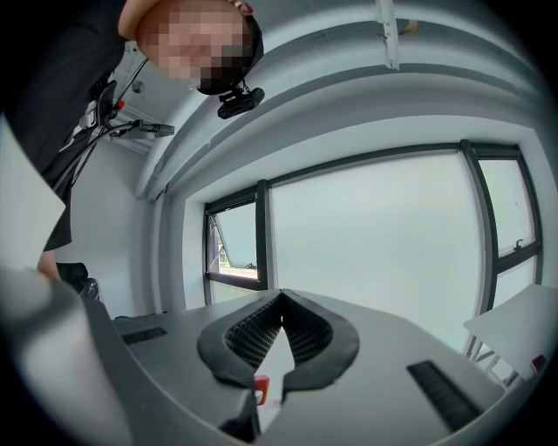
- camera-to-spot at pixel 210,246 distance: 57 inches
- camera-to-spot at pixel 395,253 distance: 25 inches
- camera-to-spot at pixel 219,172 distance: 39 inches
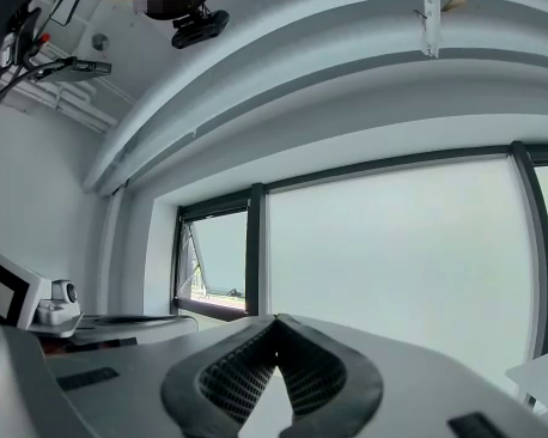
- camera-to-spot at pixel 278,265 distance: 43 inches
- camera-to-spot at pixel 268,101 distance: 32 inches
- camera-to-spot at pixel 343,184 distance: 40 inches
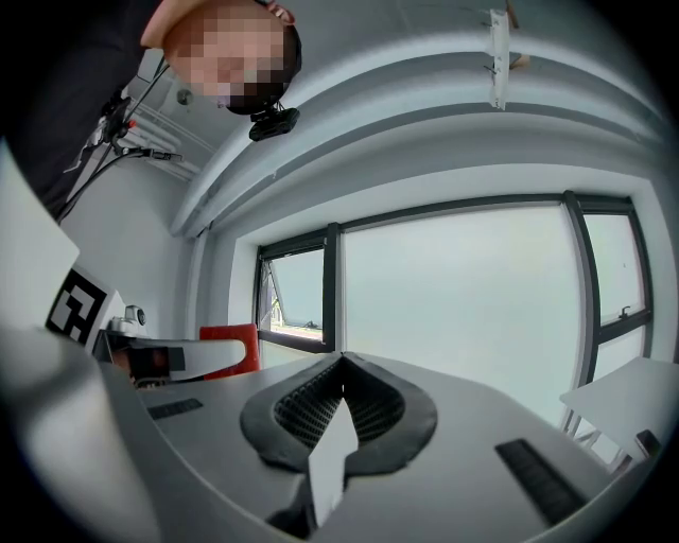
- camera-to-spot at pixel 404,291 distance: 36 inches
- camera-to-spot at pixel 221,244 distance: 60 inches
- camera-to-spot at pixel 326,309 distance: 40 inches
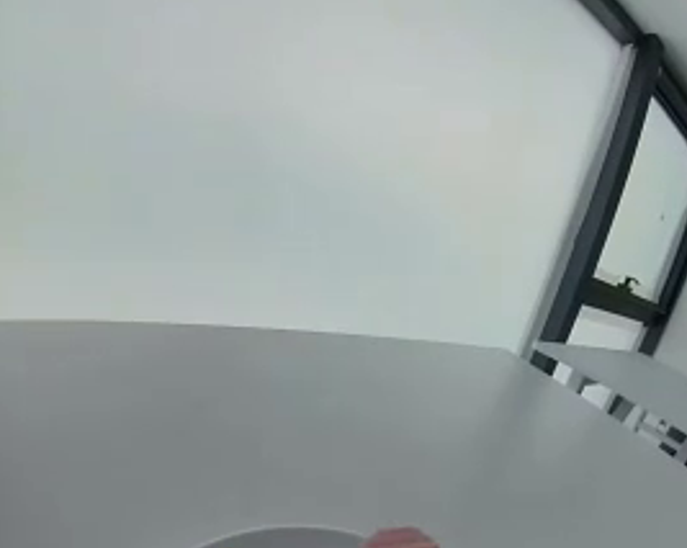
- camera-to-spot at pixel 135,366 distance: 13 inches
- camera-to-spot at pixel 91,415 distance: 10 inches
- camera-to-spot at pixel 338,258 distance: 35 inches
